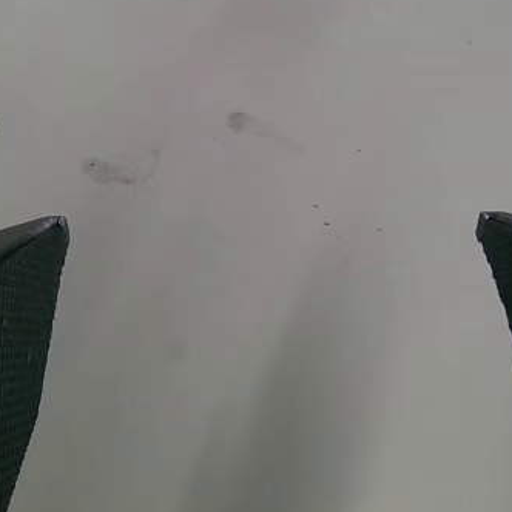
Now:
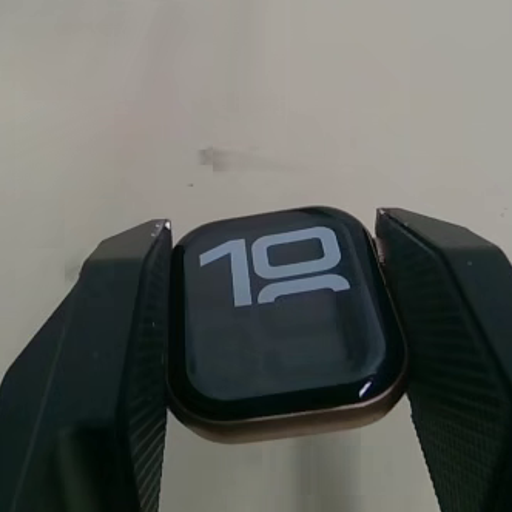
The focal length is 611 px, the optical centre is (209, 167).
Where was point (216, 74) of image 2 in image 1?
[268, 58]
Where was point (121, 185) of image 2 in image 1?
[156, 116]
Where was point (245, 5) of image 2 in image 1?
[315, 10]
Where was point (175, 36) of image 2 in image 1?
[245, 14]
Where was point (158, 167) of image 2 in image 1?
[191, 113]
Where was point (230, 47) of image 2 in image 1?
[288, 40]
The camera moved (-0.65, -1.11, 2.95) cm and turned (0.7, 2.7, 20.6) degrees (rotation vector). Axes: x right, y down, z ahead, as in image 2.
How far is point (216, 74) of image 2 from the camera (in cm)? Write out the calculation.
In image 1: (268, 58)
Lens distortion: small
Without the rotation = (268, 58) rotated by (-0.7, -2.7, -20.6) degrees = (199, 57)
Shift in x = 199 - 216 = -17 px
Pixels from centre = 199 - 209 = -10 px
Depth = (focal length * move right - pixels from centre * move ahead) / shift = (611 * (-0.65) - (-10) * 2.95) / (-17) = (-397.15 - (-29.5)) / (-17) = -367.65 / (-17) = 21.6 cm
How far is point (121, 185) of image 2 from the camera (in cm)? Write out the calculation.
In image 1: (156, 116)
Lens distortion: small
Without the rotation = (156, 116) rotated by (-0.7, -2.7, -20.6) degrees = (114, 150)
Shift in y = 150 - 185 = -35 px
Pixels from centre = 150 - 167 = -17 px
Depth = (focal length * move down - pixels from centre * move ahead) / shift = (611 * (-1.11) - (-17) * 2.95) / (-35) = (-678.21 - (-50.15)) / (-35) = -628.06 / (-35) = 17.9 cm
